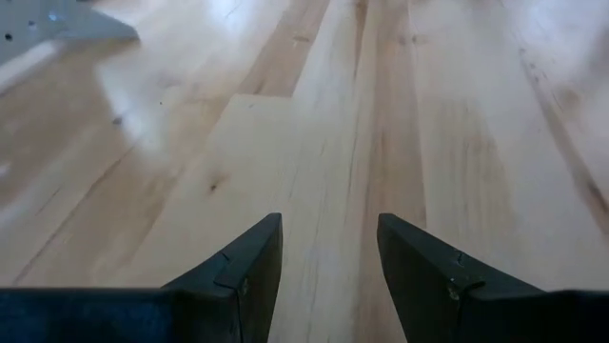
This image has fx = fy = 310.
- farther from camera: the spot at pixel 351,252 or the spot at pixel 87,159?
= spot at pixel 87,159
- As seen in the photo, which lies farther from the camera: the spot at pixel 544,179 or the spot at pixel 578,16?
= spot at pixel 578,16
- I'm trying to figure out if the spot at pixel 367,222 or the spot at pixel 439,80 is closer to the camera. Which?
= spot at pixel 367,222
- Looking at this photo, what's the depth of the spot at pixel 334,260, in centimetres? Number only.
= 13.5
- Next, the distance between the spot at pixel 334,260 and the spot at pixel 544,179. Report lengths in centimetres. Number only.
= 12.3
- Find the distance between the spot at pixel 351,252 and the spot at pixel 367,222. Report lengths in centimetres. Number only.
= 1.9
